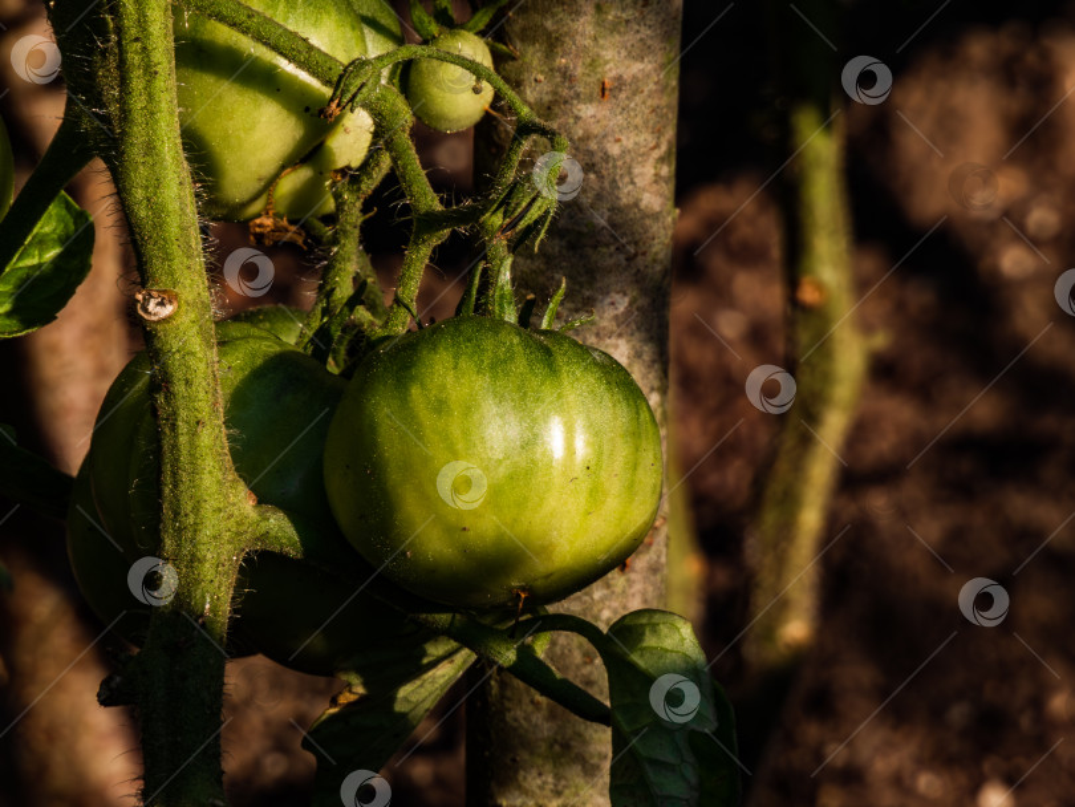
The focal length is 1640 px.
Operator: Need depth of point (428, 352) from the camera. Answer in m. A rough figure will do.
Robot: 0.33 metres
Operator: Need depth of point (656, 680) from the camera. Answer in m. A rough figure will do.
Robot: 0.34 metres
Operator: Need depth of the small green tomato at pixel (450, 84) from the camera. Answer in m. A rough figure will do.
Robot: 0.37 metres
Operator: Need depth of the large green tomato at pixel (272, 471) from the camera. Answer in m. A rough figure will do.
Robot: 0.35 metres
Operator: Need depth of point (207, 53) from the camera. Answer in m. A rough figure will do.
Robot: 0.35 metres
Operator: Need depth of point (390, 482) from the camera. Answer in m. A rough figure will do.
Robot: 0.33 metres
